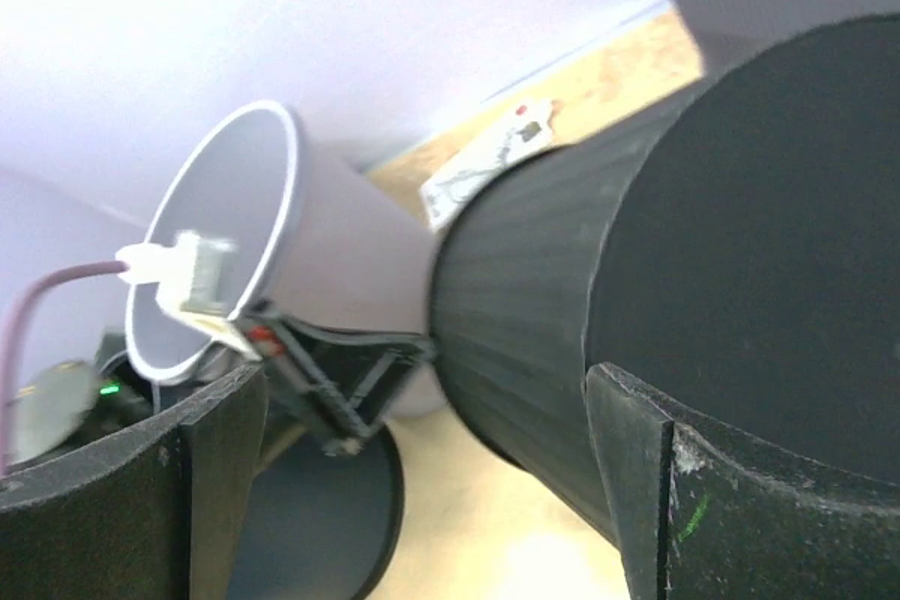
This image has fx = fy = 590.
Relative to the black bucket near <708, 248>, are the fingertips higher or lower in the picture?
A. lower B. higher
A.
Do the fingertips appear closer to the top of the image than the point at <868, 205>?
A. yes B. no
B.
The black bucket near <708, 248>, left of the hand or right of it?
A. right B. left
A.
